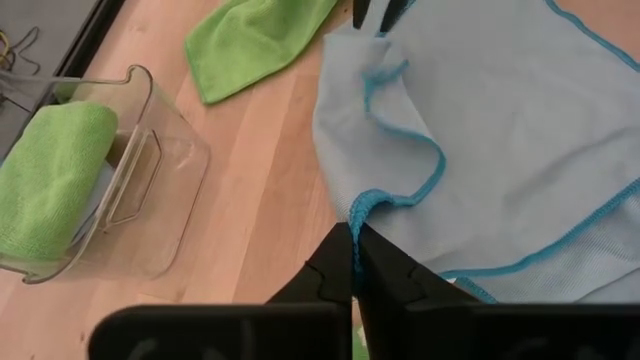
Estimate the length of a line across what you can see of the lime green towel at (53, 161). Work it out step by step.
Physical size ≈ 14.6 cm
Edge pixels: (13, 256), (78, 102)
Apparent size = √((78 - 13)² + (256 - 102)²) = 167 px
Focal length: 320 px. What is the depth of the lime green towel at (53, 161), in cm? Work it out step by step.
Depth = focal length × physical size / apparent size = 320 × 14.6 / 167 = 28.0 cm
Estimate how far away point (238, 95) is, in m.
0.36
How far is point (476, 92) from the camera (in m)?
0.30
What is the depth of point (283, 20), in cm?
35.6
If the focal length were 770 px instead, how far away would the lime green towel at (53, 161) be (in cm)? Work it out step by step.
Depth = focal length × physical size / apparent size = 770 × 14.6 / 167 = 67.3 cm
